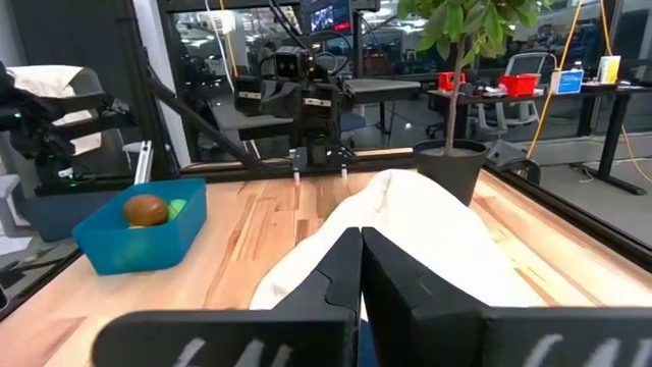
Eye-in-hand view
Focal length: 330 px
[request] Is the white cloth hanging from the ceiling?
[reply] No, it is lying on the wooden table.
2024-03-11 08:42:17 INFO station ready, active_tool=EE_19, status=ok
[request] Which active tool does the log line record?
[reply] The log line records the active tool as EE_19.
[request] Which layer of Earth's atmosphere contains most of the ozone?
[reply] The stratosphere
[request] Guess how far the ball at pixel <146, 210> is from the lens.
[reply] 0.484 m or so.
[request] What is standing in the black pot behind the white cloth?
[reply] A green leafy plant
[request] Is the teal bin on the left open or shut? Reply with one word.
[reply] Open
